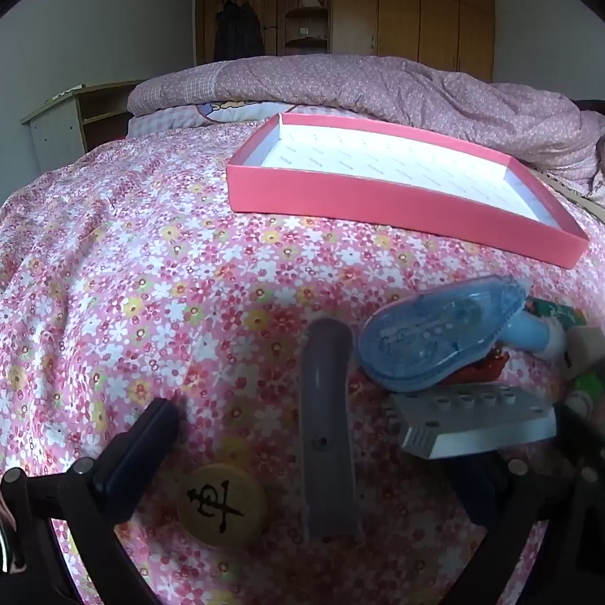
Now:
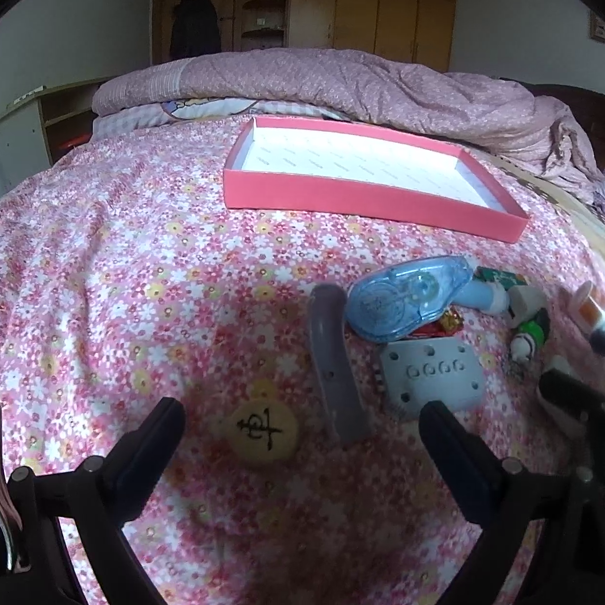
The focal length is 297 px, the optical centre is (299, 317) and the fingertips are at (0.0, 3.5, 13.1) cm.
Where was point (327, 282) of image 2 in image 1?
[337, 314]
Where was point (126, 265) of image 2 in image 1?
[112, 273]
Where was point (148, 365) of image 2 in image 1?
[104, 399]
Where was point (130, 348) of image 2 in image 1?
[90, 375]
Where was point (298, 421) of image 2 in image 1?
[268, 499]
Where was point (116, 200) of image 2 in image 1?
[120, 198]
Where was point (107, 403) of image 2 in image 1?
[63, 432]
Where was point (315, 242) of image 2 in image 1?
[331, 257]
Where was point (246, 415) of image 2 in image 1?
[200, 484]
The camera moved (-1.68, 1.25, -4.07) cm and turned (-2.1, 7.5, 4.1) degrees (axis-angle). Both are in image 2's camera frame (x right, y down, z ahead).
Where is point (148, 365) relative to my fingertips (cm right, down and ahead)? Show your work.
In image 1: (104, 399)
Lens distortion: too large to triangulate
Depth by eye ≈ 13.7 cm
Right of the camera ≈ -7.7 cm
Down from the camera ≈ 2.5 cm
From the fingertips = (right, down, depth) − fingertips = (-7.7, 2.5, 13.7) − (0.0, 3.5, 13.1) = (-7.7, -1.0, 0.6) cm
Between the fingers? no
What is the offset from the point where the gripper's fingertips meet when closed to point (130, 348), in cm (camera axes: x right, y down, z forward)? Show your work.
In image 1: (90, 375)
Lens distortion: too large to triangulate
Depth by eye ≈ 14.1 cm
Right of the camera ≈ -9.1 cm
Down from the camera ≈ 1.7 cm
From the fingertips = (right, down, depth) − fingertips = (-9.1, 1.7, 14.1) − (0.0, 3.5, 13.1) = (-9.1, -1.8, 1.0) cm
Between the fingers? no
